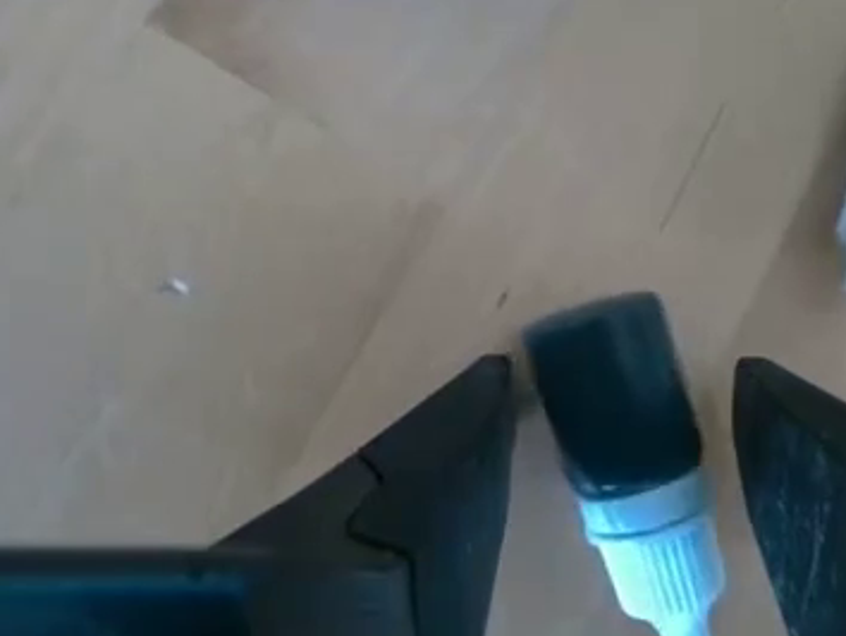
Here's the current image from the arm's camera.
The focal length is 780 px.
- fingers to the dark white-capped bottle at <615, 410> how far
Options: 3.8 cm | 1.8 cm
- 1.8 cm
